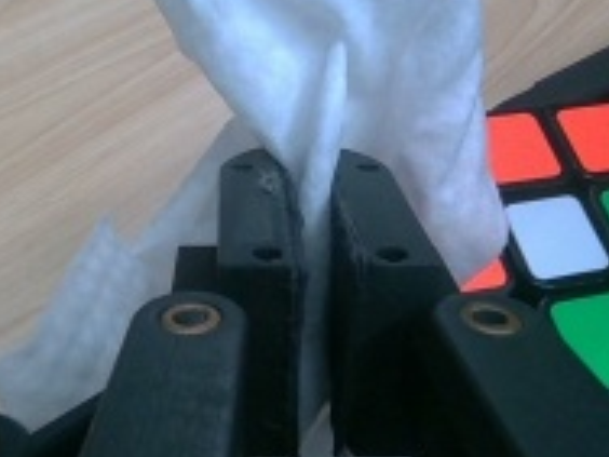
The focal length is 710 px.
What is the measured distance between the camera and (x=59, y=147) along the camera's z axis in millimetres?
218

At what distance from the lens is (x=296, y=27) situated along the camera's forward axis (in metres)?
0.095

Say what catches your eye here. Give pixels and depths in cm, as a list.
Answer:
- white wipe (348, 24): 9.4 cm

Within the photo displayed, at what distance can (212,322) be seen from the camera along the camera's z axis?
2.39 inches

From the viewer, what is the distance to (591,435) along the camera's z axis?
4.8cm

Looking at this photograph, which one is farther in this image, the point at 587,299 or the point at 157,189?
the point at 157,189

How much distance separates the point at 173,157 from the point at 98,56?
54 mm

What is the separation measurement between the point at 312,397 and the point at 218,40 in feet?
0.156

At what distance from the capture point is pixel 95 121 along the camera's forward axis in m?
0.226

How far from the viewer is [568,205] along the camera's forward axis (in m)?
0.126

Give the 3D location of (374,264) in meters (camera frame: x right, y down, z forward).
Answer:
(0.006, 0.003, 0.066)

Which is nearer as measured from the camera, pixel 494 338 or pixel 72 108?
pixel 494 338

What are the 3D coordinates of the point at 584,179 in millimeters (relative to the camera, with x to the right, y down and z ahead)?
(49, -9, 130)

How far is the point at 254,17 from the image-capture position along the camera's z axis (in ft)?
0.307

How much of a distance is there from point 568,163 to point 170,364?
9.8cm

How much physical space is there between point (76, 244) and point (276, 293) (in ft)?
0.480

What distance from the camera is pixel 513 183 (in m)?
0.127

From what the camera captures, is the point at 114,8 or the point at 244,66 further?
the point at 114,8
